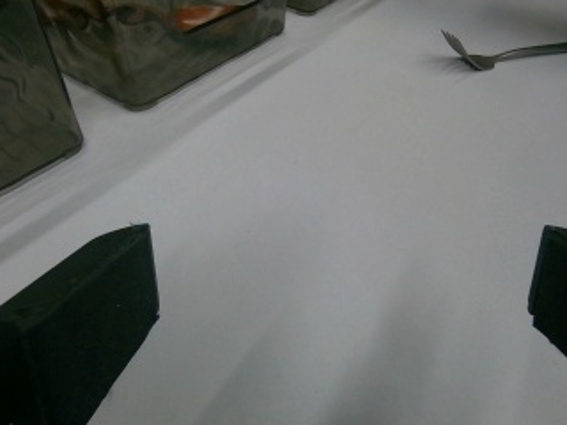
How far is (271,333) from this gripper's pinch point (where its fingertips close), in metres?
0.05

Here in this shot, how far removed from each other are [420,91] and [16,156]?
0.24m

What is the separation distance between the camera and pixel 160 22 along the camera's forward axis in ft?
0.66

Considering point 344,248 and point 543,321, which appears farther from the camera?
point 344,248

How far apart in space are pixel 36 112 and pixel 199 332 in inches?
4.57

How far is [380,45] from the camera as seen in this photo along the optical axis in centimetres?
30.3

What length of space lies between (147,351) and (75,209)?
2.97 inches

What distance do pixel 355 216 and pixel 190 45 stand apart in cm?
13.8

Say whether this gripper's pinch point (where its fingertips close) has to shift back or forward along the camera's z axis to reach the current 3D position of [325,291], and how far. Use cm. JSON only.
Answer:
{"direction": "forward", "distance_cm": 4.1}

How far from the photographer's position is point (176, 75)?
22.6 cm

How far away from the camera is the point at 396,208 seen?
0.19m

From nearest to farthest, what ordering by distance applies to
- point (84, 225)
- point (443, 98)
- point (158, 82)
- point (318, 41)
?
point (84, 225), point (158, 82), point (443, 98), point (318, 41)

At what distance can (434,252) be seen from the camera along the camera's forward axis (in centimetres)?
17.0

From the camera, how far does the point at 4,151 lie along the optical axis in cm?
16.4

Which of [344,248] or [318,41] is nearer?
[344,248]

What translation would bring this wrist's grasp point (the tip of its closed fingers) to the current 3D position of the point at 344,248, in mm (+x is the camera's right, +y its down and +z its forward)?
(10, 8, 55)

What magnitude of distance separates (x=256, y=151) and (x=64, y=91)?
90 millimetres

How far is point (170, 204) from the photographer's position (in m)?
0.18

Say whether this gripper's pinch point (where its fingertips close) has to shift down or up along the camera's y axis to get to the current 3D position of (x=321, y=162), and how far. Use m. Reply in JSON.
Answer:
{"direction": "up", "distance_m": 0.034}

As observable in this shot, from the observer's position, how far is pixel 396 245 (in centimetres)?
17.1

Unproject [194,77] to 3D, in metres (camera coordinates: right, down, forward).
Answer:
(-0.054, -0.083, 0.238)

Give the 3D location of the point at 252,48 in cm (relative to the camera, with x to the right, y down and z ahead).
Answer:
(-2.2, -11.7, 27.6)

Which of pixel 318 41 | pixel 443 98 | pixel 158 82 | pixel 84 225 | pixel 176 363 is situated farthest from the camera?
pixel 318 41

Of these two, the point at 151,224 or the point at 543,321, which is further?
the point at 151,224

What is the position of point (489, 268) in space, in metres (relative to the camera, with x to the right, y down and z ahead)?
(0.093, 0.025, 0.166)

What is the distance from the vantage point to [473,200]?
0.636 feet

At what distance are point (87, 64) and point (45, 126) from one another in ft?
0.20
